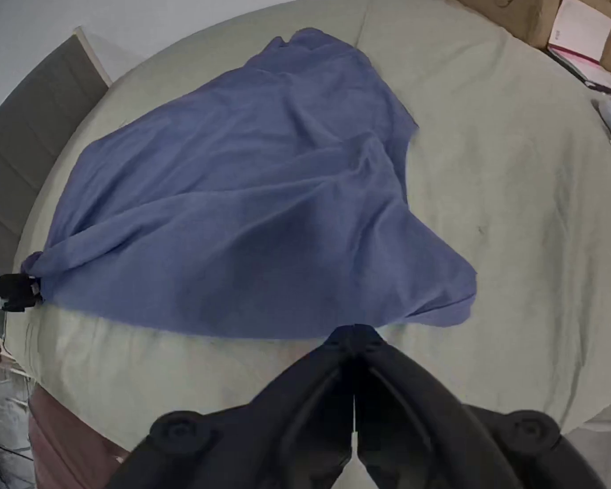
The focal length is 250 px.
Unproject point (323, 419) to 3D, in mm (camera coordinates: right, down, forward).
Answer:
(3, 55, 68)

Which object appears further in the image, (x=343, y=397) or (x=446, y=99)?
(x=446, y=99)

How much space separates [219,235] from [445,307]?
18.3 centimetres

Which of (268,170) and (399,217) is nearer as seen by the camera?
(399,217)

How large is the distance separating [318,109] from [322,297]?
199mm

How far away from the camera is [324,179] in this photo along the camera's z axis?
0.676 feet

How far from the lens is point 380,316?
0.493ft

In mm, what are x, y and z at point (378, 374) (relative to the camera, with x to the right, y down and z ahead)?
(22, 42, 72)

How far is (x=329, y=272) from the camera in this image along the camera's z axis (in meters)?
0.174

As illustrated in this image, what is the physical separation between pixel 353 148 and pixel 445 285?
141 mm

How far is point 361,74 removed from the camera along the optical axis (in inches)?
10.27

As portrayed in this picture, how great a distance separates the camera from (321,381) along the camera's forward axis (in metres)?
0.071

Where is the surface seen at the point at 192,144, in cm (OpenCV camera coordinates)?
(-14.5, -11.9, 28.0)

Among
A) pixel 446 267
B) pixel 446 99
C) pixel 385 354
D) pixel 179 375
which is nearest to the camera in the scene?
pixel 385 354

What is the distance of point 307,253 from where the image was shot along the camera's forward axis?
0.610ft

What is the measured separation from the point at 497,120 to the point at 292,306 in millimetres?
277

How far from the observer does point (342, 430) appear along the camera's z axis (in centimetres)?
7.9

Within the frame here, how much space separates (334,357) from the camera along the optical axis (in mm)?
83

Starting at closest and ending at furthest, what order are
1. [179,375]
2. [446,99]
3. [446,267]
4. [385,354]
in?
1. [385,354]
2. [446,267]
3. [179,375]
4. [446,99]

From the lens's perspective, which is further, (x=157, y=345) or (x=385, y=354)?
(x=157, y=345)

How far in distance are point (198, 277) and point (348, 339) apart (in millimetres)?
151

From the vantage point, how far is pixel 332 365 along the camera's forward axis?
0.078 meters

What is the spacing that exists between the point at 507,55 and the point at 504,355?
469mm
